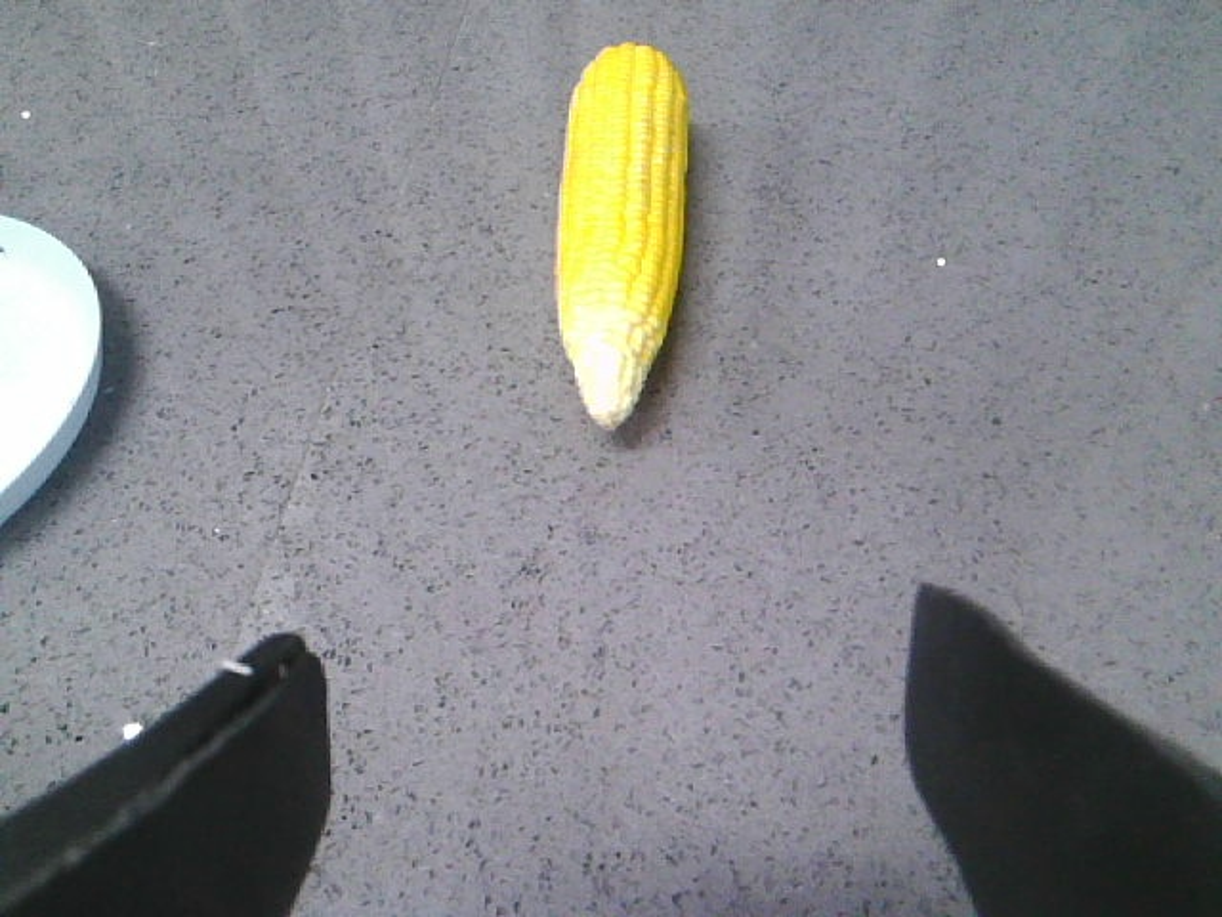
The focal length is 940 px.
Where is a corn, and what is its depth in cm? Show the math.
Location: (625, 151)
Edges: (557, 233), (681, 239)
Size in the image = sqrt((681 - 557)**2 + (239 - 233)**2) = 124 px
Actual size ~ 4.5 cm
Distance = focal length * actual size / size in the image = 940 * 4.5 / 124 = 34.1 cm
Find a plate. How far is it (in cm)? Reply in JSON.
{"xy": [48, 295], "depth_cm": 36.3}
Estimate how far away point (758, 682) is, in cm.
27.1
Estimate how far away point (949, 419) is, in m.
0.329
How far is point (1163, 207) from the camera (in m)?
0.396
